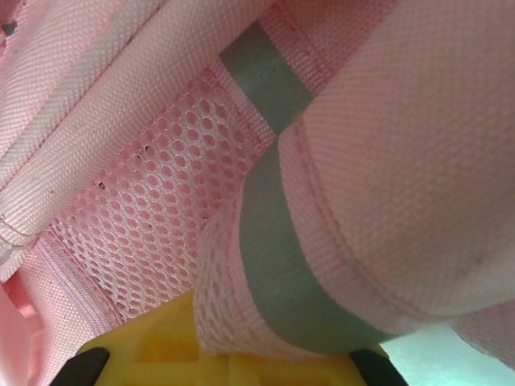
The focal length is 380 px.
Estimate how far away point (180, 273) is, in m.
0.096
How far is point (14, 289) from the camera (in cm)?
10.7
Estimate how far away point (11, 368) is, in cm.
10.0
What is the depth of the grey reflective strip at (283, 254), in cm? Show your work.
Real size: about 3.0 cm
Edges: (244, 188), (341, 352)
Apparent size = sqrt((341 - 244)^2 + (352 - 188)^2) = 191 px
Distance from the camera = focal length * real size / apparent size = 380 * 3.0 / 191 = 6.0 cm
